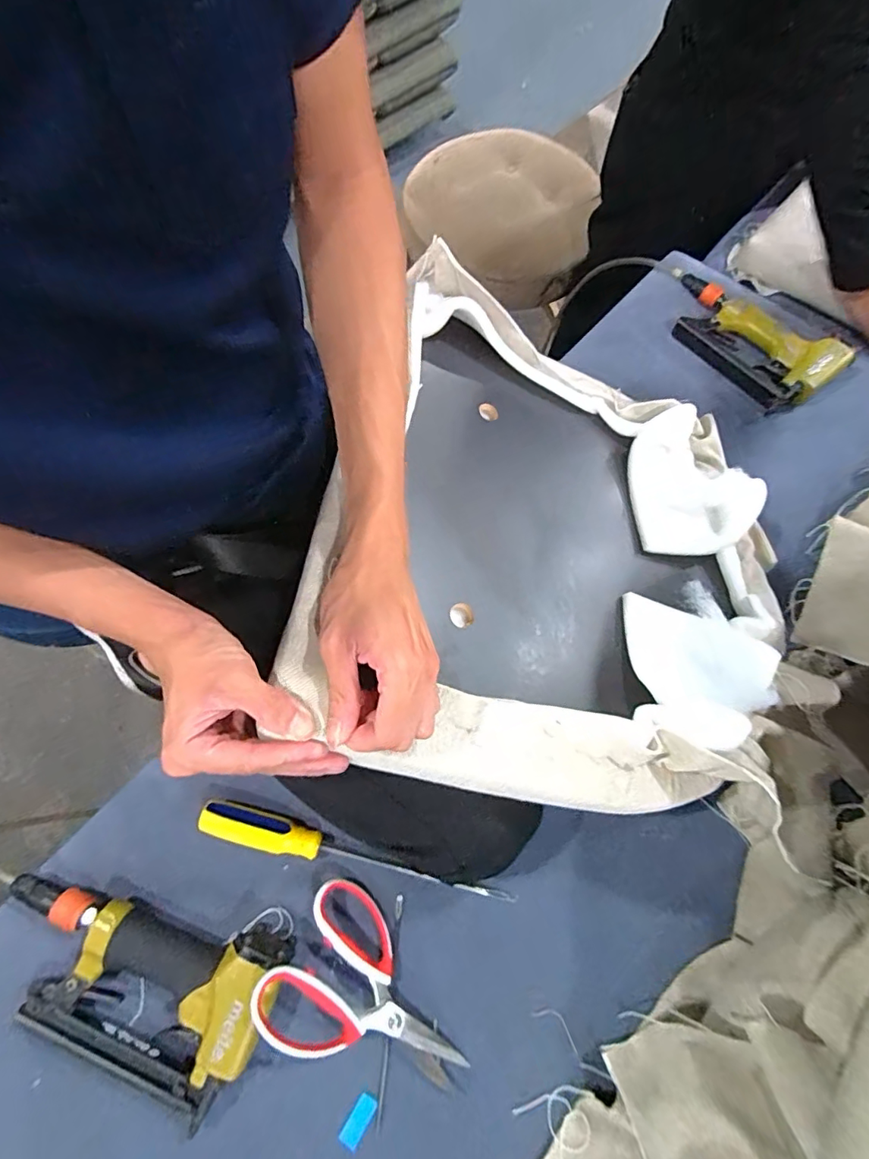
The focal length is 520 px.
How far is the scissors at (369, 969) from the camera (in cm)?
44.0
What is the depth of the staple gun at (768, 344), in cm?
70.2
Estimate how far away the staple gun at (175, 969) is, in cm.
43.4
